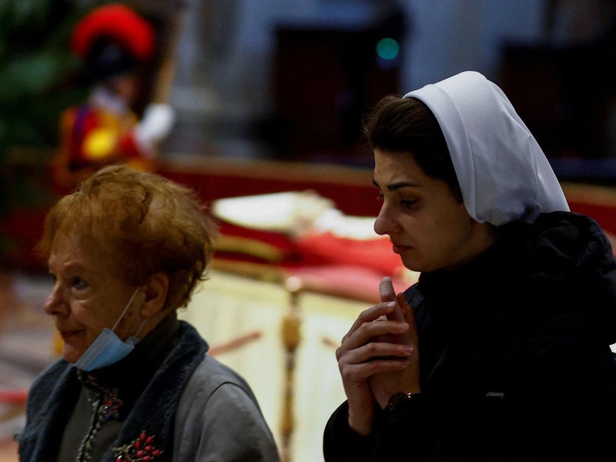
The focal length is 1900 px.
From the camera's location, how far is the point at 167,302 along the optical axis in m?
3.80

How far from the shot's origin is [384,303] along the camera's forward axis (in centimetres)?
327

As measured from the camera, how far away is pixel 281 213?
10.9 metres

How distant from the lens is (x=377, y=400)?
11.0 ft

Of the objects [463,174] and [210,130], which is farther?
[210,130]

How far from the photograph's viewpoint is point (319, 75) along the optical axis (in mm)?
28500

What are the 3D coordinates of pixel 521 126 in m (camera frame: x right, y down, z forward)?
(0.37, -0.18, 3.26)

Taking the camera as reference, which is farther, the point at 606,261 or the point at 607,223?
the point at 607,223

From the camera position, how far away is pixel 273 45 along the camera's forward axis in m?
26.1

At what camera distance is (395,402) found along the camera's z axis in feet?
10.7

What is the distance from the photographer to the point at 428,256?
323cm

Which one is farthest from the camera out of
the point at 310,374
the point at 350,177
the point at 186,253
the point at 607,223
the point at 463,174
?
the point at 350,177

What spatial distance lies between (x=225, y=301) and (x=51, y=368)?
18.2 ft

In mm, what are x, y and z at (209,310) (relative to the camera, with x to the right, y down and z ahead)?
(-509, 412, 9774)

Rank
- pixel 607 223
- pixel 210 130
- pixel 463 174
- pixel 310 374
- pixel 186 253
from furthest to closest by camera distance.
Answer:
pixel 210 130
pixel 607 223
pixel 310 374
pixel 186 253
pixel 463 174

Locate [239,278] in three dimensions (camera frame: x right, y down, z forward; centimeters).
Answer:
(-35, 24, 976)

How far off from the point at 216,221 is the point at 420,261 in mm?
7915

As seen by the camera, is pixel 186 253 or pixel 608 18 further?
pixel 608 18

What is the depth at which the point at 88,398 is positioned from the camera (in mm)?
3884

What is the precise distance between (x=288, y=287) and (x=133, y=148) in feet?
13.5

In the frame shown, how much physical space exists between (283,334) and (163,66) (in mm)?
8895

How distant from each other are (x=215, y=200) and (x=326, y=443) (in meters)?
12.5

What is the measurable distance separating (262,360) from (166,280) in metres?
5.46
